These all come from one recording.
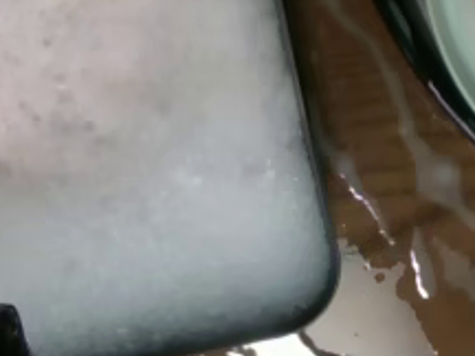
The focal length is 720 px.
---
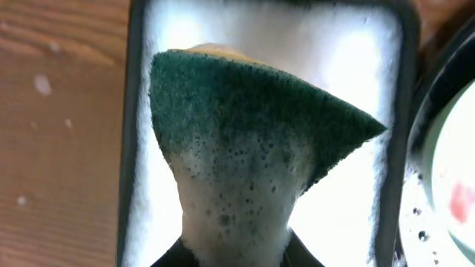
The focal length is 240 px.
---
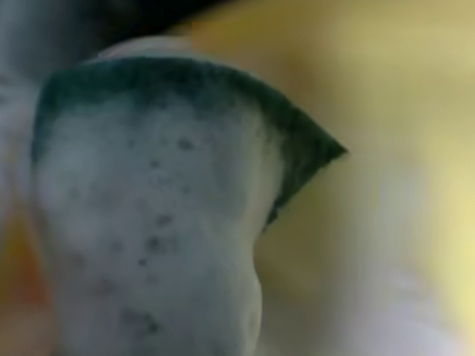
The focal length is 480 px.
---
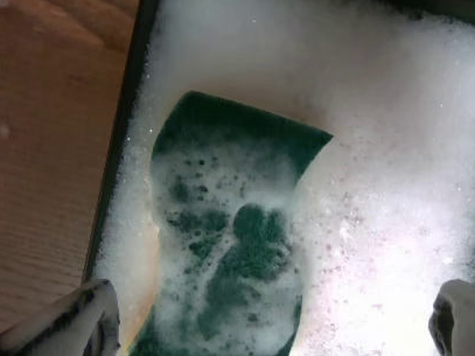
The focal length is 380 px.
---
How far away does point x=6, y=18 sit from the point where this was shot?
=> about 7.6 inches
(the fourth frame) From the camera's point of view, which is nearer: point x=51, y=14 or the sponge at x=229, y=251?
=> the sponge at x=229, y=251
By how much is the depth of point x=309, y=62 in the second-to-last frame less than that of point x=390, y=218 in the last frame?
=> 2.5 inches
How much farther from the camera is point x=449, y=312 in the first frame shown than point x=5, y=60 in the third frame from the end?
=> 3.4 inches
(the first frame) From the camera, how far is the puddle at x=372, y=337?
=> about 11.3 inches
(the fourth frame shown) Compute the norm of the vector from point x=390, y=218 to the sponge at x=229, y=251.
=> about 3.2 inches
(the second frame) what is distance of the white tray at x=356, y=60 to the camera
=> about 6.7 inches
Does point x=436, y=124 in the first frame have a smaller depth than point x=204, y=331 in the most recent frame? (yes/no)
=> no
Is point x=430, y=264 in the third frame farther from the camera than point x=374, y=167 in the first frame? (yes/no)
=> no
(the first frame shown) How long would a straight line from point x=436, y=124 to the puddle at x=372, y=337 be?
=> about 3.5 inches
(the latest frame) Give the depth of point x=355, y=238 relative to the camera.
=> about 7.1 inches
